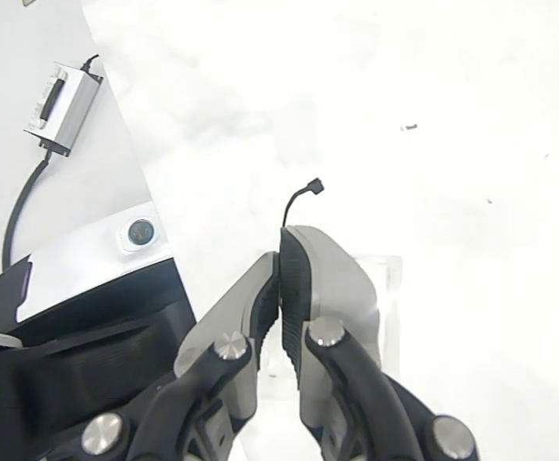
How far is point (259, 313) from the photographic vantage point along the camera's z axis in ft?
0.33

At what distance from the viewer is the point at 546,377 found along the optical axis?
0.21m

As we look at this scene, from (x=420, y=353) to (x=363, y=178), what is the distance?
131 mm

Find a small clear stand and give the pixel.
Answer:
(387,298)

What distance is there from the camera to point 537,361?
218 mm

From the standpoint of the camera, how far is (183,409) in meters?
0.07

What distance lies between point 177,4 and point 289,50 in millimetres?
122

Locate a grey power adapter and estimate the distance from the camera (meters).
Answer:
(61, 105), 1.126 meters

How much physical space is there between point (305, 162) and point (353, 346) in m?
0.21

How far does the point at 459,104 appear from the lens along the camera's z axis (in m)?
0.26

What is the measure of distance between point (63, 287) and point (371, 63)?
659mm

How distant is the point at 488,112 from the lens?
254mm

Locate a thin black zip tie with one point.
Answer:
(315, 187)

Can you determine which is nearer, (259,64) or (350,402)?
(350,402)

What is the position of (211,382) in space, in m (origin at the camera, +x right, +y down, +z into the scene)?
(-0.015, 0.034, 0.076)

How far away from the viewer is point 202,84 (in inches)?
12.23

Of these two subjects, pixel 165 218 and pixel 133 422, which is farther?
pixel 165 218

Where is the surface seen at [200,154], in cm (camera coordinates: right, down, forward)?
(-6.6, -6.3, 29.8)

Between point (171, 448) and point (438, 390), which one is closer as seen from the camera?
point (171, 448)

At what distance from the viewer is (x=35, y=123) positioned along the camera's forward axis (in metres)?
1.12
